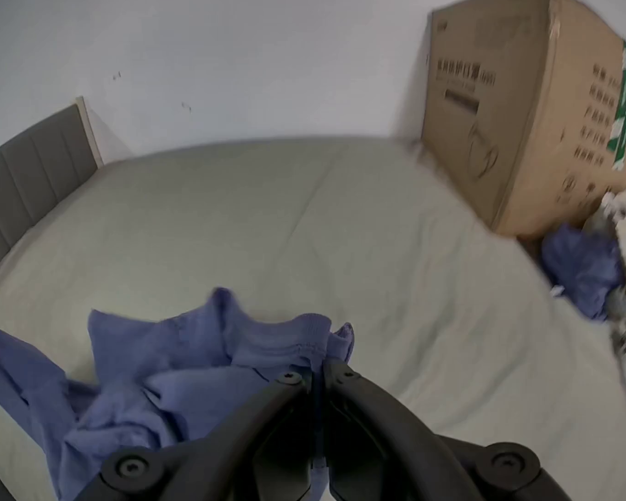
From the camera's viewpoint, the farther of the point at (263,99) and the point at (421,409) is the point at (263,99).
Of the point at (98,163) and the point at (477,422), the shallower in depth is the point at (477,422).
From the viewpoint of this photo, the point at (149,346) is 275 millimetres away.
